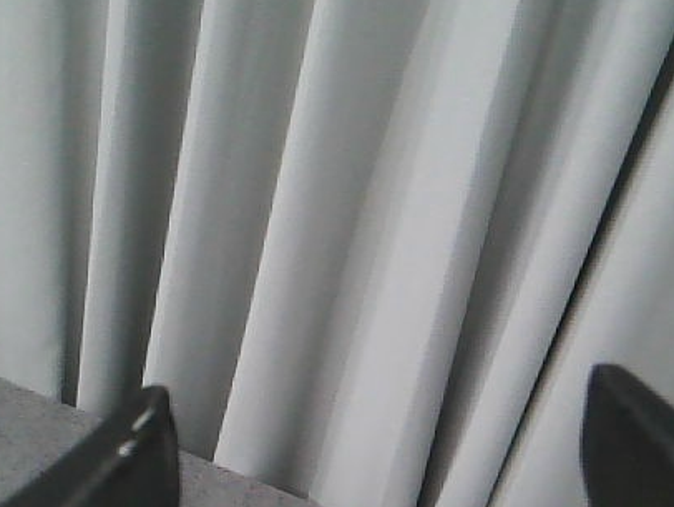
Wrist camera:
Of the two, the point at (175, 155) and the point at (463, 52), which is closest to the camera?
point at (463, 52)

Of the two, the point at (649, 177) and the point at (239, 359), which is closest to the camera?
point at (649, 177)

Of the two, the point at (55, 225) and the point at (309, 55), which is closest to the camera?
point at (309, 55)

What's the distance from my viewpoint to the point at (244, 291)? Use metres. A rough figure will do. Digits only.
0.76

